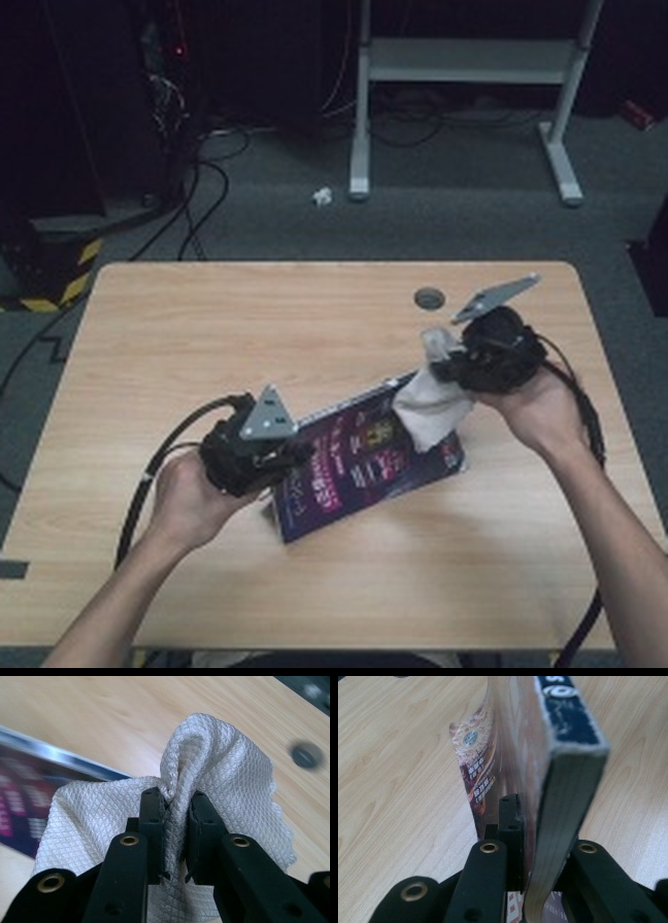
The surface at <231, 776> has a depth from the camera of 13 cm.
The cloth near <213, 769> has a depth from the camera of 12 cm.
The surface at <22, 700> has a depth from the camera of 32 cm.
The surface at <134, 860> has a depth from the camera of 6 cm.
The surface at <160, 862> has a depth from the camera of 8 cm.
